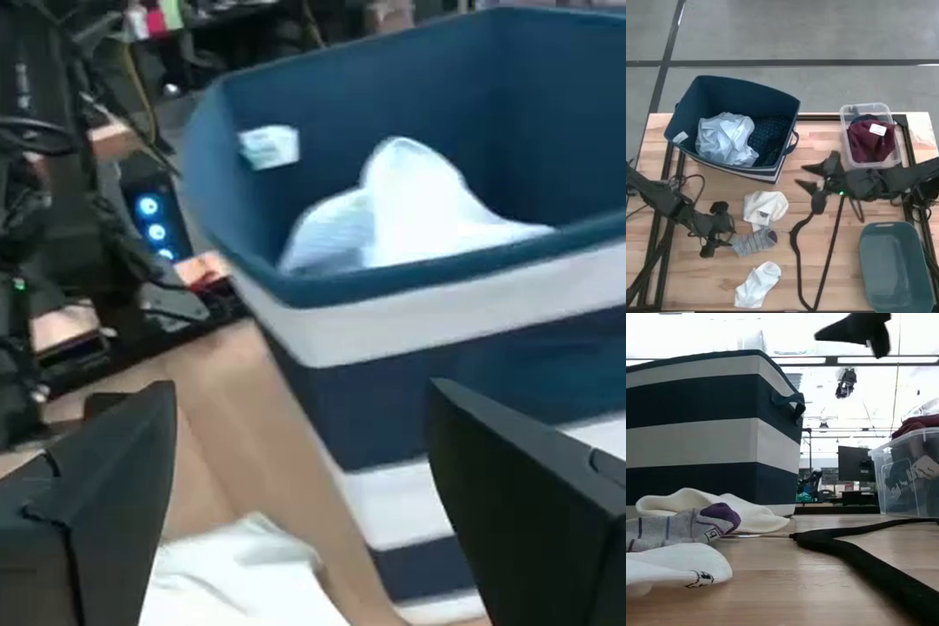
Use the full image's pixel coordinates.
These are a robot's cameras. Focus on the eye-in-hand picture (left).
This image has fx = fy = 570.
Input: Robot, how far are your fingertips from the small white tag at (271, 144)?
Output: About 41.7 cm.
